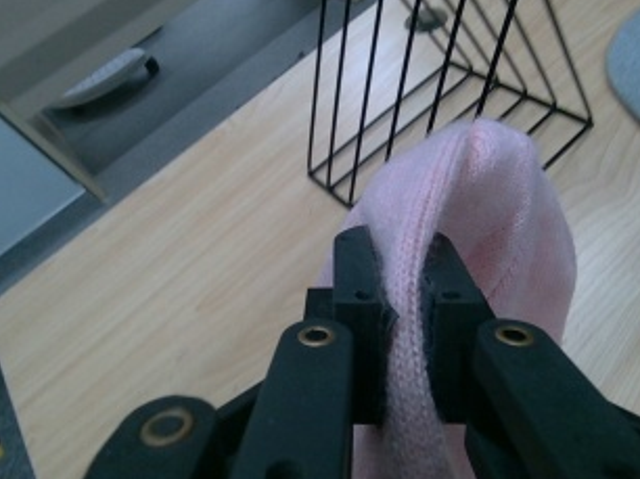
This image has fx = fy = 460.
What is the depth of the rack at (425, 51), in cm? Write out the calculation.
Actual size ≈ 26.0 cm
Edge pixels: (314, 97), (584, 97)
Size in pixels = 584 - 314 = 270 px
Distance = focal length * actual size / size in pixels = 460 * 26.0 / 270 = 44.3 cm
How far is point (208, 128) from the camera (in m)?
1.483
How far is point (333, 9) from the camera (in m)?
1.685
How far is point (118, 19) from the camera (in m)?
1.213
